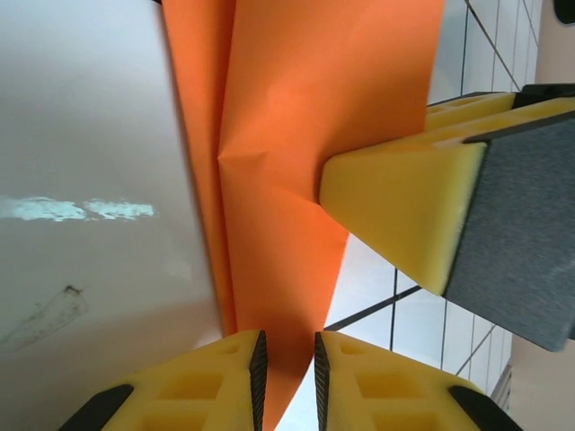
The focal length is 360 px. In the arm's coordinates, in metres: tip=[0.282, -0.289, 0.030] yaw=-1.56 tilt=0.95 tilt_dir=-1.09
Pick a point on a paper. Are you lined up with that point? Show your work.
Paper: at (290, 84)
Going straight down, the gripper lands at: (260, 336)
Error right in the image ≈ 0.000 m
Error up in the image ≈ 0.067 m
Image right, in the arm's axes = (cos(yaw), sin(yaw)) = (cos(-1.56), sin(-1.56)) = (0.011, -1.000)
Image up, in the arm's axes = (-sin(yaw), cos(yaw)) = (1.000, 0.011)
Move = error right × image right + error up × image up = 0.000 × (0.011, -1.000) + 0.067 × (1.000, 0.011) = (0.067, 0.001) m
Target = tip + move = (0.282, -0.289) + (0.067, 0.001) = (0.349, -0.288) m
Distance to move = √(0.067² + 0.001²) = 0.067 m
Lined up (within 0.02 m)? 0.067 ≥ 0.02, so no
